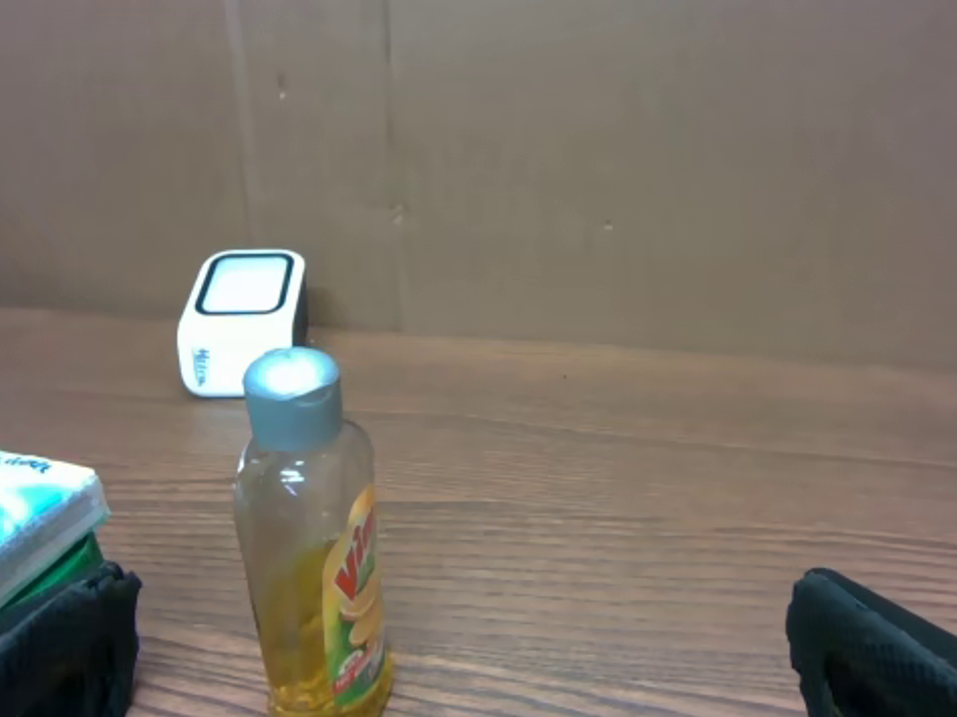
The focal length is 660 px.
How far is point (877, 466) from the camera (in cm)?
44.3
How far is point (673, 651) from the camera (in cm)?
30.6
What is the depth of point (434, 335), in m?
0.647
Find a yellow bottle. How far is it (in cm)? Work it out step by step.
Position in the image: (307, 474)
Opposite edges: (240, 545), (376, 532)
Span in pixels = sqrt((376 - 240)^2 + (545 - 532)^2) = 137 px
Real span ≈ 4.7 cm
Depth = focal length * real span / span in pixels = 660 * 4.7 / 137 = 22.6 cm
